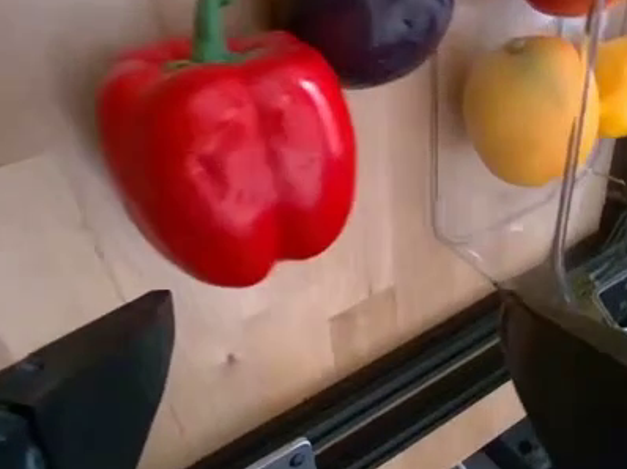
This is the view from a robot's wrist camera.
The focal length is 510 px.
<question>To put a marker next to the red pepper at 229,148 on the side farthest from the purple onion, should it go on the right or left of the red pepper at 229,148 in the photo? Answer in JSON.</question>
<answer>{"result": "left"}</answer>
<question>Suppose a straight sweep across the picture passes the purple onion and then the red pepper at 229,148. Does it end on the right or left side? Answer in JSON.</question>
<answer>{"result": "left"}</answer>
